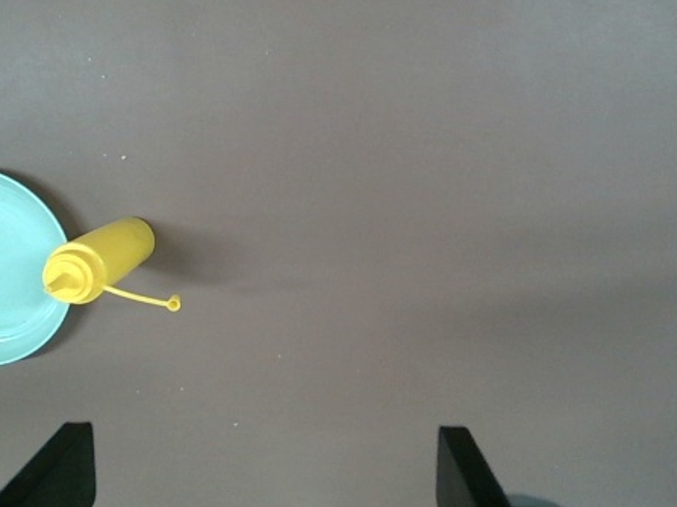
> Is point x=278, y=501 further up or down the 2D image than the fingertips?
In the 2D image, point x=278, y=501 appears further down.
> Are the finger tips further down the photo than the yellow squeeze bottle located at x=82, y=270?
Yes.
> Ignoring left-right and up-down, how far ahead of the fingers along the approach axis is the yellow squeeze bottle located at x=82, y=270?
Roughly 26.3 cm ahead of the tips.
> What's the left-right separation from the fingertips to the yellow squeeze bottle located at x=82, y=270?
That's 15.1 cm to the left.
